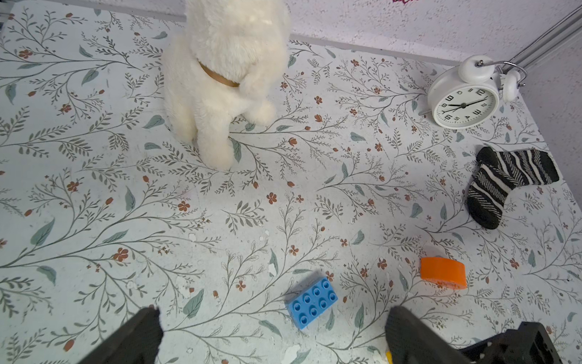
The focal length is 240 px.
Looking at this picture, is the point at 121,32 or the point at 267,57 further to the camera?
the point at 121,32

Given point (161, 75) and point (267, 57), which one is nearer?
point (267, 57)

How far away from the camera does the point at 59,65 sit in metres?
0.338

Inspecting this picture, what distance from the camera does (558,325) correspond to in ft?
1.419

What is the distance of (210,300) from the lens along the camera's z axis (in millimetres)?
294

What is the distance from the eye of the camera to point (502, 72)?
0.440 metres

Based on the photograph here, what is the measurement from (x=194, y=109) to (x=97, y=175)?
15.4cm

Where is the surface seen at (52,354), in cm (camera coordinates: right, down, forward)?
(-24.7, 16.8, 23.4)

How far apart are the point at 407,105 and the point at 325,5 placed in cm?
25.4

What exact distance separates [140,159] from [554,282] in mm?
737

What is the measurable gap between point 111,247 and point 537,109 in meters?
1.016

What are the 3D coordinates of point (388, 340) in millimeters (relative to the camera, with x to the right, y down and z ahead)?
(40, 61, 100)

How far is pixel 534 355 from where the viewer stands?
21.1 centimetres

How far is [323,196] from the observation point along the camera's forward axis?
38.8 centimetres

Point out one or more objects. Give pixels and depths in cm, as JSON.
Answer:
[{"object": "light-blue oblong brick", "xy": [312, 302], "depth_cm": 31.4}, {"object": "orange half-round brick", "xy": [443, 272], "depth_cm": 37.1}]

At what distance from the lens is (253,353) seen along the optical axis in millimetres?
289

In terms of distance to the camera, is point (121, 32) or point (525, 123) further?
point (525, 123)

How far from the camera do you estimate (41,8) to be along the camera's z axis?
361 millimetres
